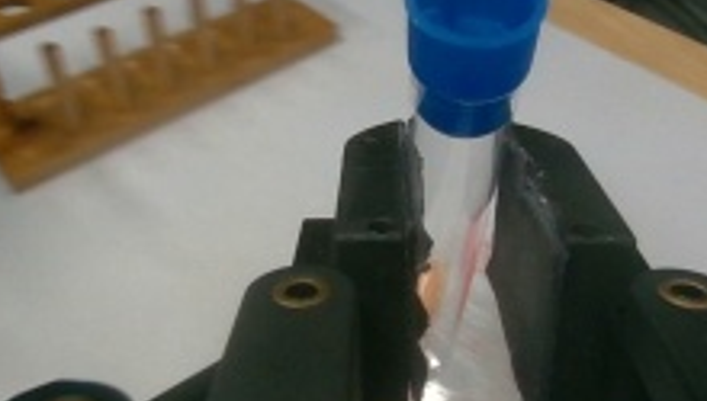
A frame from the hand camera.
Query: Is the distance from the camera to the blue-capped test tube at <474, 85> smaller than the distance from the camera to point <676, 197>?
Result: yes
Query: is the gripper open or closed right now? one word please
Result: closed
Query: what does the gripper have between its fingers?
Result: it has a clear test tube with a blue cap between its fingers.
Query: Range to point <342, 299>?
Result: 6.9 cm
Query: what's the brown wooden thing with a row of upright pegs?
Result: it looks like a wooden test tube rack.
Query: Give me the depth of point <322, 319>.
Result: 6.7 cm
